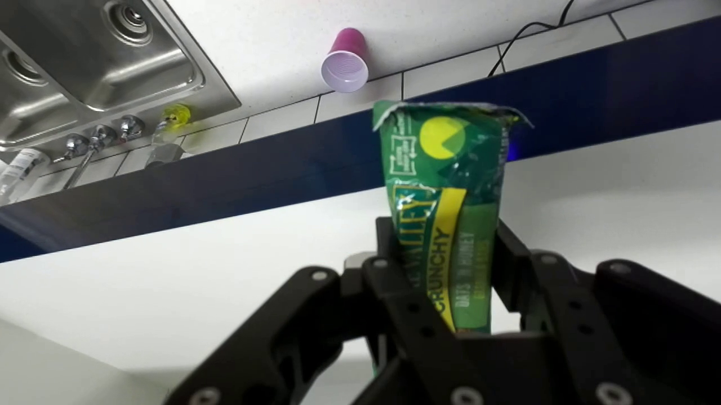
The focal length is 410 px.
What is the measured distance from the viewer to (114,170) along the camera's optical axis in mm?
1050

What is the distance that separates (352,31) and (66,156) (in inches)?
34.51

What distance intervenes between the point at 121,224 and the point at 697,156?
0.340m

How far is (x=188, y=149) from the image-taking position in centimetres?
100.5

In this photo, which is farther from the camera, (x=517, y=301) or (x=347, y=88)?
(x=347, y=88)

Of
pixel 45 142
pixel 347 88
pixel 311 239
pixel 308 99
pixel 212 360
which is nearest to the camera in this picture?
pixel 212 360

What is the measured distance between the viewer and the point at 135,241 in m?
0.279

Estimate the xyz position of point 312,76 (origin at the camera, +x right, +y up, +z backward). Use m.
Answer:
(-0.115, 0.286, -0.927)

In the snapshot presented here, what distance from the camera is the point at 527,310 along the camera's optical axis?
0.388 ft

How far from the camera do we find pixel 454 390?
0.073 meters

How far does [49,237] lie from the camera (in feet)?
1.032

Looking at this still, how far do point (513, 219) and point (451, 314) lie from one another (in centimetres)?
9.9

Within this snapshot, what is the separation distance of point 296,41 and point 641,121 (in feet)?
2.591

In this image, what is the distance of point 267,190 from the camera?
25.6cm

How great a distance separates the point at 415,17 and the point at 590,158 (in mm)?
700

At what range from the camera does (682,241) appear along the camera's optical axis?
0.766ft

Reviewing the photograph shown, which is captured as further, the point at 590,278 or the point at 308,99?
the point at 308,99

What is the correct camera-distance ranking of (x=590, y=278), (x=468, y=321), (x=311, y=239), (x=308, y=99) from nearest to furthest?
(x=590, y=278)
(x=468, y=321)
(x=311, y=239)
(x=308, y=99)

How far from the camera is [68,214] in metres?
0.328

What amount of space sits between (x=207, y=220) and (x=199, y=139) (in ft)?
2.760

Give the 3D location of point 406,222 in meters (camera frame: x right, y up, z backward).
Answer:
(0.015, -0.007, -0.142)

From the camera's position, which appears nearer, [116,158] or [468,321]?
[468,321]

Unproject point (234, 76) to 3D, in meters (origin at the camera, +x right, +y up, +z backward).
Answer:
(-0.297, 0.291, -0.950)
